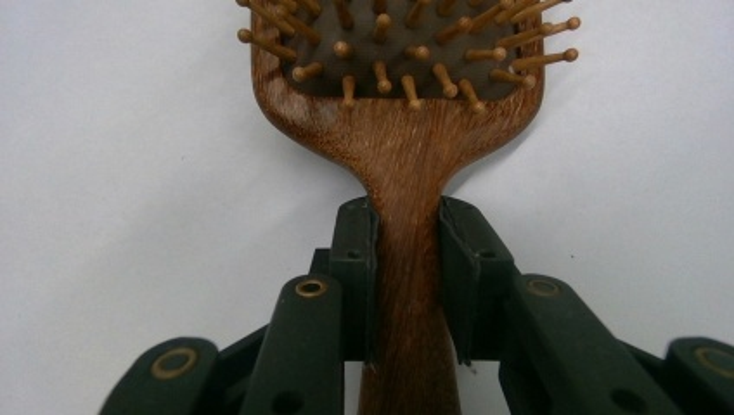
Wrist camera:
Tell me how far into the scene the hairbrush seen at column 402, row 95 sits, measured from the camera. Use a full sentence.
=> Relative to the camera, the hairbrush seen at column 402, row 95 sits at a depth of 8.9 cm.
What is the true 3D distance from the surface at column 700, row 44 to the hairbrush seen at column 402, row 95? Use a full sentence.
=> The hairbrush seen at column 402, row 95 lies at a distance from the surface at column 700, row 44 of about 9.8 cm.
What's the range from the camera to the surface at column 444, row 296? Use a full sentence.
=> The surface at column 444, row 296 has a depth from the camera of 8.6 cm.
